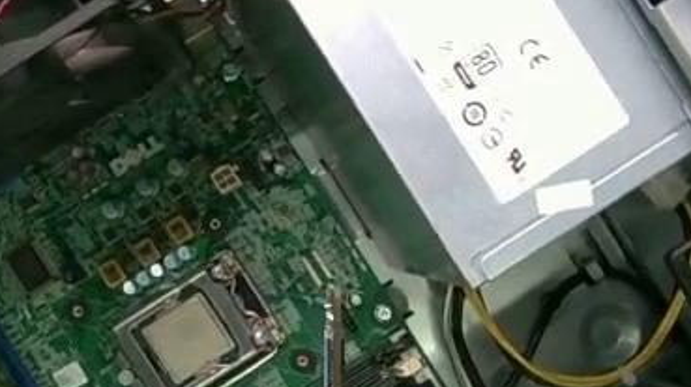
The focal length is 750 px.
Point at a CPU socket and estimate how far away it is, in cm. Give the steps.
Location: (206, 331)
Edge pixels: (137, 379), (260, 294)
Size in pixels = sqrt((260 - 137)^2 + (379 - 294)^2) = 150 px
Physical size ≈ 6.8 cm
Depth = focal length * physical size / size in pixels = 750 * 6.8 / 150 = 34.0 cm
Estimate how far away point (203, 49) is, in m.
0.33
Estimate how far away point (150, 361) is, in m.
0.34
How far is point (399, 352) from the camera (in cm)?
33.5
